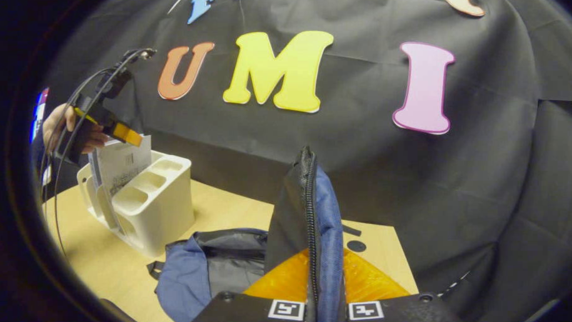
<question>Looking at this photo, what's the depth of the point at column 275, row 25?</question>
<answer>About 589 millimeters from the camera.</answer>
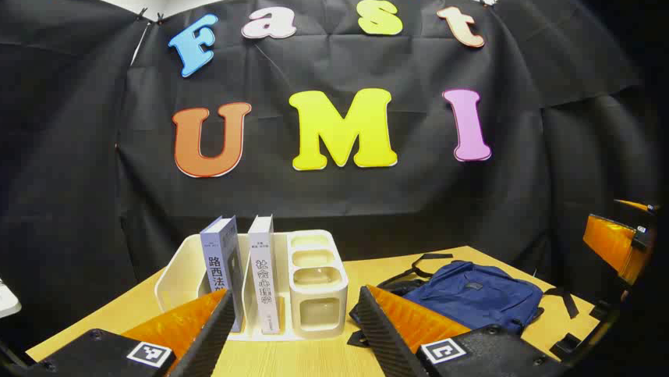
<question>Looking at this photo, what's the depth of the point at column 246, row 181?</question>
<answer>About 764 millimeters from the camera.</answer>
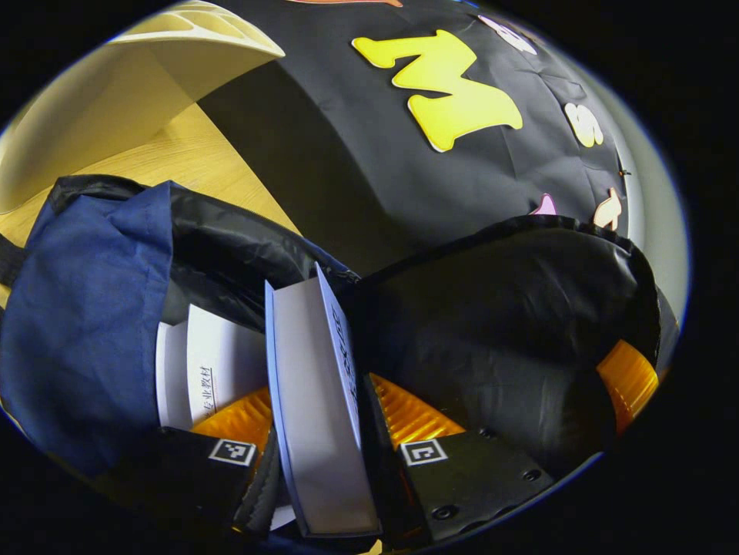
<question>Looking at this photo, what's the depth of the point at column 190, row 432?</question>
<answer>About 54 millimeters from the camera.</answer>
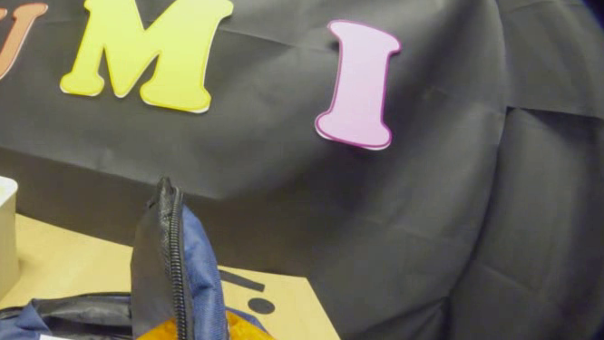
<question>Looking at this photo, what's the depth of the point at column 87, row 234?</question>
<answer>About 540 millimeters from the camera.</answer>
